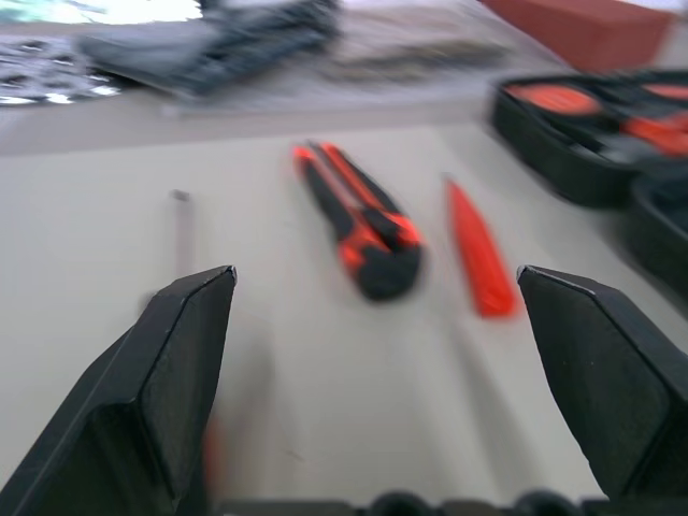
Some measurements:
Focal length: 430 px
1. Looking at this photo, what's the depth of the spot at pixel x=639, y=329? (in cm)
approx. 6.8cm
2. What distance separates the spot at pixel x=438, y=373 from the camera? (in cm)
approx. 15.5cm
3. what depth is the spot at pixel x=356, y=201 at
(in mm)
approx. 215mm
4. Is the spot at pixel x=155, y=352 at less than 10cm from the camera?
yes
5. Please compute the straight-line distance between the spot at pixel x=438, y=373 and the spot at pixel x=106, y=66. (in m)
approx. 0.369m
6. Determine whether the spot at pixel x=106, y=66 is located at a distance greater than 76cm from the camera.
no
